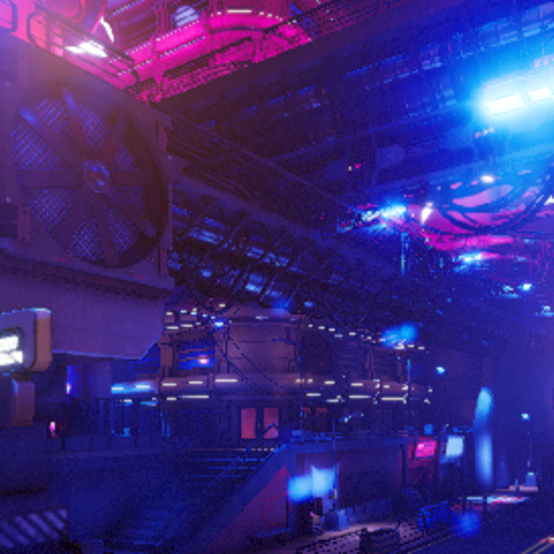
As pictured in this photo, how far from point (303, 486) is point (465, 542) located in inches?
341

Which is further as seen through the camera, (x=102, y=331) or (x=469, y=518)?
(x=469, y=518)

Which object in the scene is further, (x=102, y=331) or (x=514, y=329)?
(x=514, y=329)

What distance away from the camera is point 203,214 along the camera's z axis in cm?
1978

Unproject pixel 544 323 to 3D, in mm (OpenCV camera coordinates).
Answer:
(19196, 3386, 44481)

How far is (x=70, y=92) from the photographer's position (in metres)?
14.9

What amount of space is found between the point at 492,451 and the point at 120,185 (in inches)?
1632

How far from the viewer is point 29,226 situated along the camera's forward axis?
13143mm

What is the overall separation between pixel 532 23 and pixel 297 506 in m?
22.9

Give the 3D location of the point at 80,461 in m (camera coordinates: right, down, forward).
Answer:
(-8.72, 8.48, 29.52)

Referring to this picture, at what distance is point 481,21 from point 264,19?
25.8 metres

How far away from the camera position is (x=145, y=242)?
1584 centimetres

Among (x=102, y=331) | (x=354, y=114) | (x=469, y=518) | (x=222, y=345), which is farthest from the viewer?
(x=222, y=345)

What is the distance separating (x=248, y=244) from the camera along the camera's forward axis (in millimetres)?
22094

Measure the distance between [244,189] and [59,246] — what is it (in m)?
8.14

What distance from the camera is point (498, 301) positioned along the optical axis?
36431 millimetres

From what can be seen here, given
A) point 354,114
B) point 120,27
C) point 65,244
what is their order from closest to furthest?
1. point 65,244
2. point 354,114
3. point 120,27

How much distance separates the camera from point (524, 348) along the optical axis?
49.0 meters

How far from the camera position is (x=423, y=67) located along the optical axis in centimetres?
2347

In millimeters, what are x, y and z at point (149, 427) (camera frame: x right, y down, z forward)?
(-8780, 10804, 45904)

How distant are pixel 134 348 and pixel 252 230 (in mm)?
8263

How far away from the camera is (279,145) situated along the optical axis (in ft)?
92.8
